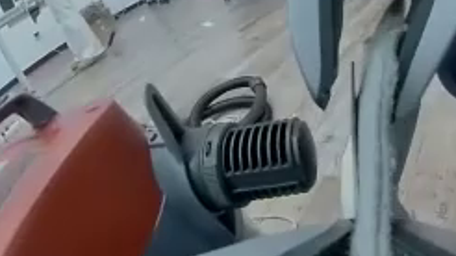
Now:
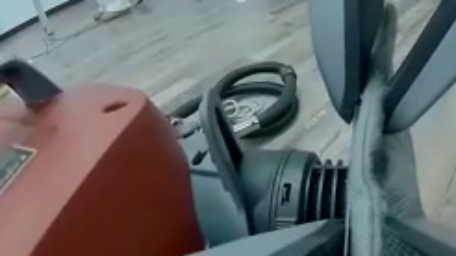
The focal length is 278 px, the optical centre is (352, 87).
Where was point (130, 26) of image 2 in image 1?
[107, 70]
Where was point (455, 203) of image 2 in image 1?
[423, 173]
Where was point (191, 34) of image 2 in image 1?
[166, 65]
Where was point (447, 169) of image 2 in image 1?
[415, 144]
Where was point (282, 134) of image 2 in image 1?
hidden
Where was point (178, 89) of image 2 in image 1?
hidden
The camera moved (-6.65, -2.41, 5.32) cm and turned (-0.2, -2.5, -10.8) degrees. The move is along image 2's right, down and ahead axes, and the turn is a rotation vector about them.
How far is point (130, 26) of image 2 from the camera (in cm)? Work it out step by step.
Same point in image 1: (107, 70)
Lens distortion: too large to triangulate
Estimated depth ≈ 173.5 cm
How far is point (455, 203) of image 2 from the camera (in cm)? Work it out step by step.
Same point in image 1: (423, 173)
Lens distortion: too large to triangulate
Estimated depth ≈ 54.3 cm
